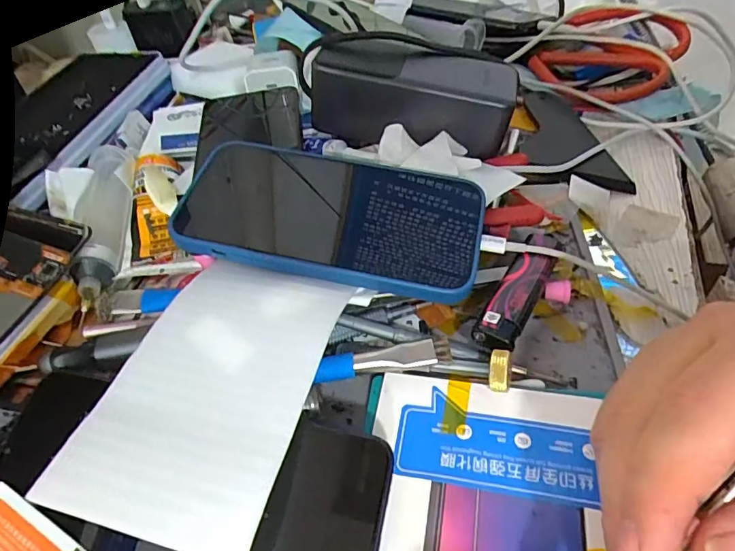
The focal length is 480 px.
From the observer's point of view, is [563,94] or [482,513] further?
[563,94]

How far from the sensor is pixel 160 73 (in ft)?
1.32

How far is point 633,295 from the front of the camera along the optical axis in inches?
9.56

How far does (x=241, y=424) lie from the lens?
18.3 centimetres

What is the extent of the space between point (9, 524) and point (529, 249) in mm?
257

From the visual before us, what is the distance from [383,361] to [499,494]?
7.0 cm

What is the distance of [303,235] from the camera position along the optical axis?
1.044 ft

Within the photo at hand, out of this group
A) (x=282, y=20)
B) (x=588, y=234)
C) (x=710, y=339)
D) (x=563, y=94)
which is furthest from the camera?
(x=282, y=20)

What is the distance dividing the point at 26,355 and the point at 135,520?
0.13m

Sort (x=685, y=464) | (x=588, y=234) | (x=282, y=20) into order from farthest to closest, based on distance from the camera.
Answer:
1. (x=282, y=20)
2. (x=588, y=234)
3. (x=685, y=464)

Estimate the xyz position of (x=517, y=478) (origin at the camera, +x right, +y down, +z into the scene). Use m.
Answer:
(0.059, 0.079, 0.186)

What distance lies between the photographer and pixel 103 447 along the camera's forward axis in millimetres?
180

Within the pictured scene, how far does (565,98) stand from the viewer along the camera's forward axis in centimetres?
36.6

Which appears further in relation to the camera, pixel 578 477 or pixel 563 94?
pixel 563 94

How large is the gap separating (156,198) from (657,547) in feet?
0.97

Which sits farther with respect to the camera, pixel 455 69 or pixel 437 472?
pixel 455 69

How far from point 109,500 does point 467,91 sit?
273mm

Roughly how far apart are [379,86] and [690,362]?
0.23 meters

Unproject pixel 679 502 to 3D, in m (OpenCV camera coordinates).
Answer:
(0.079, 0.057, 0.120)

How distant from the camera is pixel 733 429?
0.12 m

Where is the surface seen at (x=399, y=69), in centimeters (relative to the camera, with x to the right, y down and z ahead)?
(2.1, -13.1, 30.2)

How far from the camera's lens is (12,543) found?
17.9 centimetres

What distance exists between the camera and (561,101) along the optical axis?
36.6 cm
